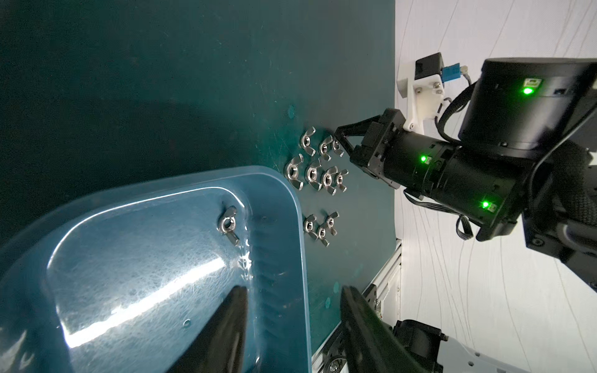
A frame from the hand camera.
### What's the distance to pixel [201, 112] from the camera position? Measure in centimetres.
17.3 centimetres

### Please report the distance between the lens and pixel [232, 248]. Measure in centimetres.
19.9 centimetres

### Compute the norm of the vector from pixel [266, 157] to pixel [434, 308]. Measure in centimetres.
66.0 centimetres

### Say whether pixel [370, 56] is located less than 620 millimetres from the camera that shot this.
yes

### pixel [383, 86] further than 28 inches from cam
no

